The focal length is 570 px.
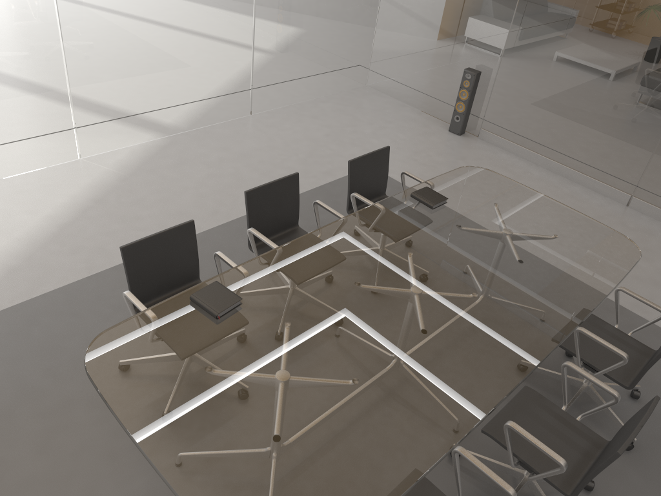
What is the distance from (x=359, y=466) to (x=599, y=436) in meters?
1.30

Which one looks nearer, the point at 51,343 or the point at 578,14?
the point at 51,343

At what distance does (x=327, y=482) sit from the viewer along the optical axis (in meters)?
1.99

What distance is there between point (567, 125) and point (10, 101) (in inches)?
194

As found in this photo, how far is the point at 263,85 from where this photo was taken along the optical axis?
6.06 m

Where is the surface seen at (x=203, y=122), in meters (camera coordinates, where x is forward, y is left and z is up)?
(5.74, 1.28, 1.26)

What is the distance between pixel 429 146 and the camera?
6.04m

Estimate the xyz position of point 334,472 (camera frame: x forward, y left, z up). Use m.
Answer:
(2.03, -0.01, -0.80)

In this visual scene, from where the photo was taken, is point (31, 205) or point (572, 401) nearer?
point (572, 401)

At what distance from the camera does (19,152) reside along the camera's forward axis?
4589mm

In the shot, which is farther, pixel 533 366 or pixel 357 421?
pixel 533 366

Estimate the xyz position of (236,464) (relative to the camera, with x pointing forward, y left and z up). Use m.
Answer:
(2.01, 0.33, -0.76)

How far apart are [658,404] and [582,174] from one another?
2826mm

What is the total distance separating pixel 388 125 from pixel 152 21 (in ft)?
8.82

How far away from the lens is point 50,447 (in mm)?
2760

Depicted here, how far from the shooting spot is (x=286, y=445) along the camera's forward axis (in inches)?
82.4

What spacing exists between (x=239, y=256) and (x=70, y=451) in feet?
5.77

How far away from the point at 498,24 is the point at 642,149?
1.86 meters

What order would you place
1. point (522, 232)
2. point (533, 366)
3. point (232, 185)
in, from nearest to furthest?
point (533, 366), point (522, 232), point (232, 185)

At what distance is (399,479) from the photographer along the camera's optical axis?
6.68 ft

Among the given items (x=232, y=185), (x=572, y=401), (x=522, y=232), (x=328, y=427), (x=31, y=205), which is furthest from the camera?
(x=232, y=185)

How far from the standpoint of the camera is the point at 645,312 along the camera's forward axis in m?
4.17

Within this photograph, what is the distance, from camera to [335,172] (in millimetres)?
5333
